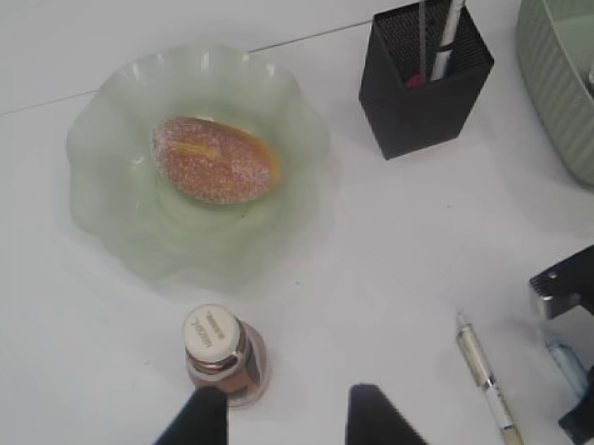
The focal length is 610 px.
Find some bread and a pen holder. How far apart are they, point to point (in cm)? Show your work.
Bread: at (216, 163), depth ~ 49.7 cm
Pen holder: at (412, 119), depth ~ 50.1 cm
Offset across the image ~ 16.2 cm
Depth offset = 50.1 - 49.7 = 0.4 cm
Total distance = sqrt(offset across the image**2 + depth offset**2) = sqrt(16.2**2 + 0.4**2) = 16.2 cm
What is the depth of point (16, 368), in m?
0.511
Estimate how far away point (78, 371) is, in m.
0.508
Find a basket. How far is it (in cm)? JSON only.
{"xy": [572, 29], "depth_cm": 59.6}
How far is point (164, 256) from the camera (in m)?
0.505
